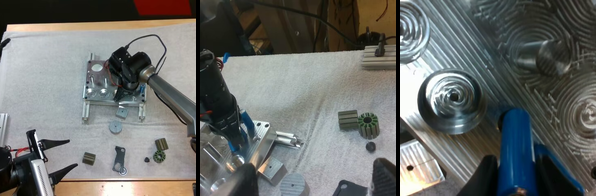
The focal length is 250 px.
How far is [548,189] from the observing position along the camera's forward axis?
8.2 cm

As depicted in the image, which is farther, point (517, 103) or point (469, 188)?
point (517, 103)

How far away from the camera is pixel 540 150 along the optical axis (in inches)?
6.19

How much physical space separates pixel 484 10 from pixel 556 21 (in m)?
0.043

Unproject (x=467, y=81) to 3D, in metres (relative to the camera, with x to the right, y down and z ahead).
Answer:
(-0.019, -0.010, 0.151)

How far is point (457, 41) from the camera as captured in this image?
0.475 feet

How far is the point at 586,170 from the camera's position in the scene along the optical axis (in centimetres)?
17.1

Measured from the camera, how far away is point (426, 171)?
187mm

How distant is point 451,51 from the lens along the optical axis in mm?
145

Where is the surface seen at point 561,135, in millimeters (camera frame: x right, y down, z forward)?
(42, 25, 164)

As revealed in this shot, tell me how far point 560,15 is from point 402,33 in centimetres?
9.2

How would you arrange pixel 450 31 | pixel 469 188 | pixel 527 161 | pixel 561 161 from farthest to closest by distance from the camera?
pixel 561 161 > pixel 450 31 > pixel 527 161 > pixel 469 188

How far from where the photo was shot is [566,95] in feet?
0.524

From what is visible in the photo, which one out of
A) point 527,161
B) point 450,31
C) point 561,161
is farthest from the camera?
point 561,161

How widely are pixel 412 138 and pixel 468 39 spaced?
0.087 meters

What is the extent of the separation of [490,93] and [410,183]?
0.096 metres

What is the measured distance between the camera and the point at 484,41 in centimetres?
14.6

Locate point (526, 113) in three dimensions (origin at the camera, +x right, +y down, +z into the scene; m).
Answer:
(0.017, 0.010, 0.151)

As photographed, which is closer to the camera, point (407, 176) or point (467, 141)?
point (467, 141)

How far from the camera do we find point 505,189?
9.1 centimetres

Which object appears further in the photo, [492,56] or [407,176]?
[407,176]

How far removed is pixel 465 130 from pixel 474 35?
2.28 inches

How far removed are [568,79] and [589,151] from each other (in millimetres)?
53
